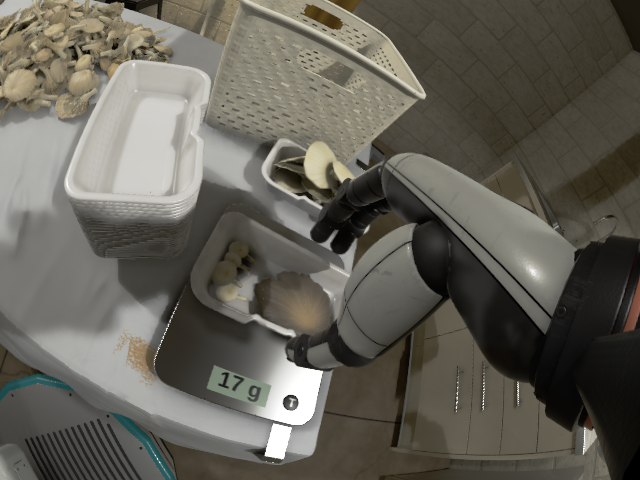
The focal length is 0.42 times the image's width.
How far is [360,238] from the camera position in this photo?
1537 mm

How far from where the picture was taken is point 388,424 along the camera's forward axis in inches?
42.46

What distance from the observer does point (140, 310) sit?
218 millimetres

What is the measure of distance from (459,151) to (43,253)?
8.490 feet

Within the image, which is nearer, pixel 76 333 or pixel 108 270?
pixel 76 333

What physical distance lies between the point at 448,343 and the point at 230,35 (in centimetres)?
131.7

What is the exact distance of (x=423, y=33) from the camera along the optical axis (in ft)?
4.621

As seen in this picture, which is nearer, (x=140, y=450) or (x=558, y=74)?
(x=140, y=450)

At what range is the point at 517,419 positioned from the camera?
0.610 meters

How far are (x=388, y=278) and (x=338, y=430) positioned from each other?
3.852 feet

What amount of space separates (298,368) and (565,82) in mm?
2603

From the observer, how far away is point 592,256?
0.049 m

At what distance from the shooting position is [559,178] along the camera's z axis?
4.404ft

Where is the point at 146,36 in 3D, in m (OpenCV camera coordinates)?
(-0.330, -0.387, 0.332)

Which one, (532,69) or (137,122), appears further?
(532,69)

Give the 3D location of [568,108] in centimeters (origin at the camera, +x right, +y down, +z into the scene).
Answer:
(204.6, -108.2, 134.9)

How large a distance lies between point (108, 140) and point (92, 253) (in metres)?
0.122

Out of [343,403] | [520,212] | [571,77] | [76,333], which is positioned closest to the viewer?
[520,212]

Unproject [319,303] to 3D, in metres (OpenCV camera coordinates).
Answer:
(-0.001, 0.067, 0.278)

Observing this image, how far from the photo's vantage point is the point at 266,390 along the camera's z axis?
0.760 feet

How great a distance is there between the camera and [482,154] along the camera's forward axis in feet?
6.701

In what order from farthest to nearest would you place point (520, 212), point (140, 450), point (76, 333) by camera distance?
point (140, 450) → point (76, 333) → point (520, 212)

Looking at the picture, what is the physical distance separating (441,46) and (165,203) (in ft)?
6.938
